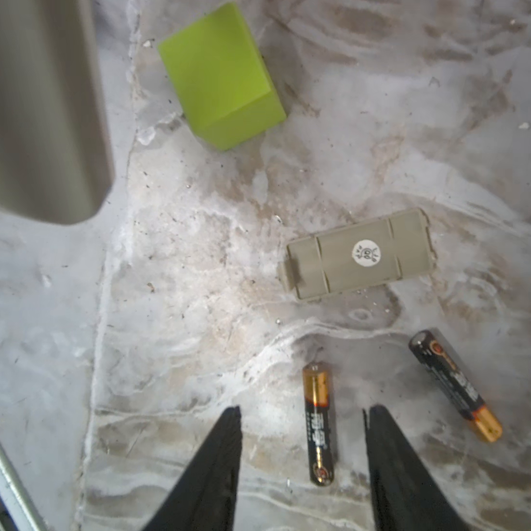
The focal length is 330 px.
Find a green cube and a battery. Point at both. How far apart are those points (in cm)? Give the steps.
Green cube: at (211, 56), depth ≈ 10.5 cm
Battery: at (429, 347), depth ≈ 12.2 cm
Difference in the image plane ≈ 12.1 cm
Depth difference = 12.2 − 10.5 = 1.7 cm
Total distance = √(difference in the image plane² + depth difference²) = √(12.1² + 1.7²) = 12.2 cm
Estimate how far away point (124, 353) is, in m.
0.145
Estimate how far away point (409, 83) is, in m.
0.127
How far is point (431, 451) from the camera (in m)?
0.132
